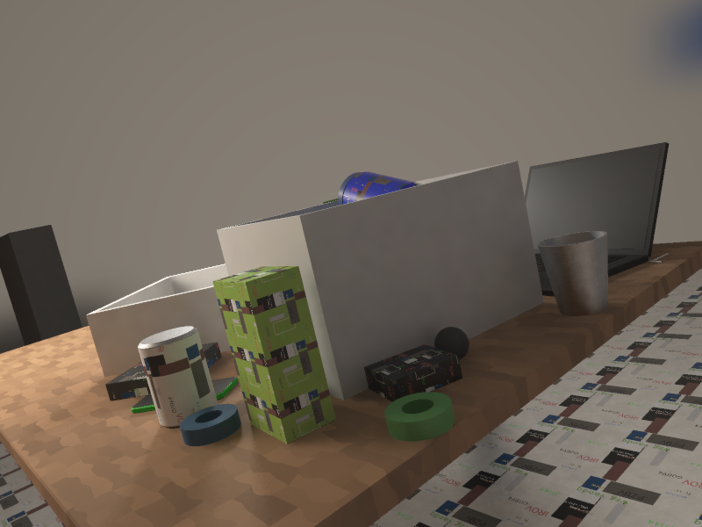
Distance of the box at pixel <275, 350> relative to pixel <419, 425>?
Somewhere around 0.159 m.
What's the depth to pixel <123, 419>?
I'd estimate 0.760 m.
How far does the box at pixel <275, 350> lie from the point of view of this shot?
It's about 0.558 m away.
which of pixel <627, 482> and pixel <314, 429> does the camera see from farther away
That would be pixel <627, 482>.
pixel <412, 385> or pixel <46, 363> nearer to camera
The closer one is pixel <412, 385>.
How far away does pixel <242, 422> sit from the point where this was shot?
Estimated at 0.652 m.
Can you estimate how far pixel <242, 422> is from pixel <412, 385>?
roughly 0.208 m
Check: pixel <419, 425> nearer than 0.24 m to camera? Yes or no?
no
